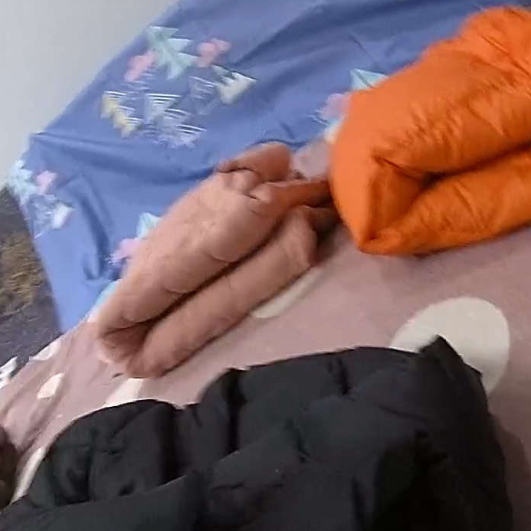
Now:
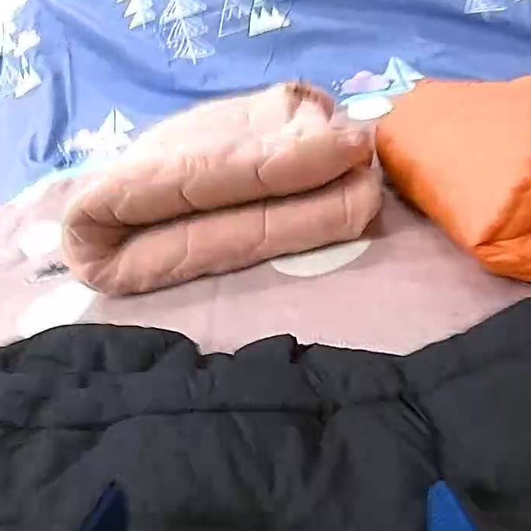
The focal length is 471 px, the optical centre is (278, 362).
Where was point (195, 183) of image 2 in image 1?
[170, 277]
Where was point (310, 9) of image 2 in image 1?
[266, 59]
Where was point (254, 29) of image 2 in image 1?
[228, 97]
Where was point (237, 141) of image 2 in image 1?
[189, 232]
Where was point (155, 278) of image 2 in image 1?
[175, 355]
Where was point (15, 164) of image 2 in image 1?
[78, 286]
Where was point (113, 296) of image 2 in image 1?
[154, 377]
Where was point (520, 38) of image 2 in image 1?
out of view
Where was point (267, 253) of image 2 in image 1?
[246, 307]
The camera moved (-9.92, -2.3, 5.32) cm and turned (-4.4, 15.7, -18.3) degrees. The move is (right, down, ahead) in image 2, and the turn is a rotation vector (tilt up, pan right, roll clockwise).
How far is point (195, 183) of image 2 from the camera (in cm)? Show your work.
Match in image 1: (170, 277)
Lens distortion: too large to triangulate
Estimated depth ≈ 27.7 cm
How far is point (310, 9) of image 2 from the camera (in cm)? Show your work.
Match in image 1: (266, 59)
Lens distortion: too large to triangulate
Estimated depth ≈ 74.3 cm
